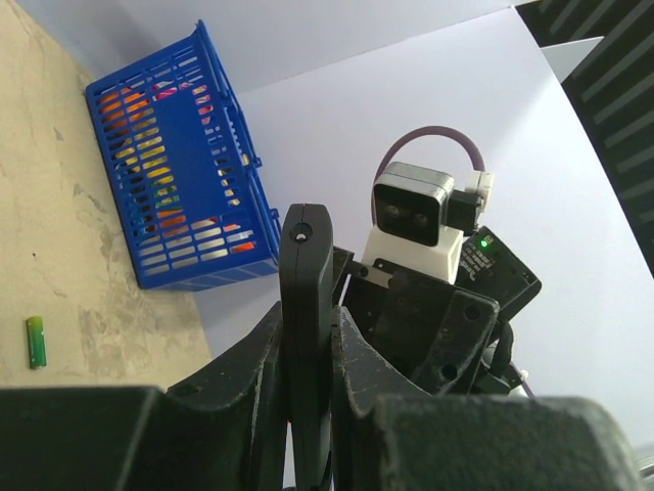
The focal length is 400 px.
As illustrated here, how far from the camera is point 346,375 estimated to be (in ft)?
0.270

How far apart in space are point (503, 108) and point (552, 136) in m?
0.124

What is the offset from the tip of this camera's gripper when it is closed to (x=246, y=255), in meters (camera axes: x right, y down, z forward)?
(-0.112, -0.015, 0.406)

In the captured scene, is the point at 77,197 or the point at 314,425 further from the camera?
the point at 77,197

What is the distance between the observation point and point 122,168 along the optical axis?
22.93 inches

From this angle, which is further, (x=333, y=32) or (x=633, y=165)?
(x=633, y=165)

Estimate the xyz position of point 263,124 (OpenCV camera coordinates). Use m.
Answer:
(-0.160, -0.283, 0.906)

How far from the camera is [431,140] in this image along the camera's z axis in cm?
88.6

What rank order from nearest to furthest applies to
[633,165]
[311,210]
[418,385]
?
[311,210]
[418,385]
[633,165]

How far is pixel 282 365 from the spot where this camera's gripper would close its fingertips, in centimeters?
4.6

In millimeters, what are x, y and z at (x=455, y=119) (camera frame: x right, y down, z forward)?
(275, -292, 895)

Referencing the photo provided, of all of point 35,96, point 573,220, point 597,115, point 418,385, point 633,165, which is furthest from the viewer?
point 597,115

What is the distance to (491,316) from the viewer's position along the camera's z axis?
20.0 cm

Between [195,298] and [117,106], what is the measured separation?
0.383m

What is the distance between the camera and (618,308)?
81.0 cm

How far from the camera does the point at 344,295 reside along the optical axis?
0.847 feet

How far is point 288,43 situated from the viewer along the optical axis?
80.9 cm

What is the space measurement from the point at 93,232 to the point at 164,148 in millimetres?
162

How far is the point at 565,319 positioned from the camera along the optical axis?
2.656 ft

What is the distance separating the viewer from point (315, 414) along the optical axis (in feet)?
0.392

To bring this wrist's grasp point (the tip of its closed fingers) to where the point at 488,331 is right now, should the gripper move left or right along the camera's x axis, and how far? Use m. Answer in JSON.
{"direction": "right", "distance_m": 0.089}

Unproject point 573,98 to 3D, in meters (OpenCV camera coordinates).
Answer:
(1.507, -0.940, 2.469)

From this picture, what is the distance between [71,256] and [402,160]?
66.1 centimetres

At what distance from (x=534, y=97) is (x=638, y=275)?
0.444 m

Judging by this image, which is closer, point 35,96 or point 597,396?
point 35,96

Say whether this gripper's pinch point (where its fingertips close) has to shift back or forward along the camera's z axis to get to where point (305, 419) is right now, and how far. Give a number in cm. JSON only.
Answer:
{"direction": "back", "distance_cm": 2.7}

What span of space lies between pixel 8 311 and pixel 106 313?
5.66 inches
